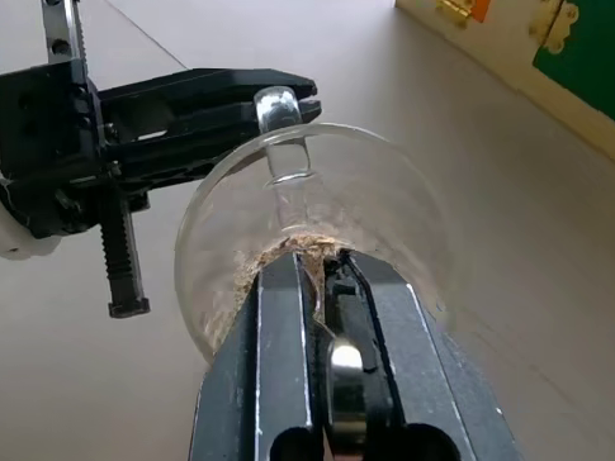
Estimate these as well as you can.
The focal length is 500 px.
- I'm wondering how far point x=610, y=139 is from point x=345, y=12. Report lengths in inches.
- 7.3 in
- Of point x=37, y=219 and point x=345, y=12, is the latter farther from the camera?
- Yep
- What is the depth value of point x=316, y=266? Report lengths in inches.
- 3.9 in
- From where the camera is, is point x=273, y=343 the more distant one compared to point x=610, y=139?
- Nope
- Please give distance of point x=37, y=219 from point x=316, y=266. Report lengths in inches.
- 4.4 in
